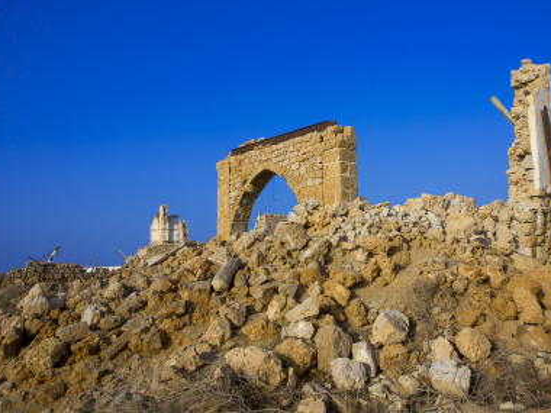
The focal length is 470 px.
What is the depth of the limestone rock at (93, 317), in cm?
442.2
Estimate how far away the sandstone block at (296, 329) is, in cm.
388.8
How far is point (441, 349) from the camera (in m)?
3.766
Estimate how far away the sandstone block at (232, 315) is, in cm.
413.7
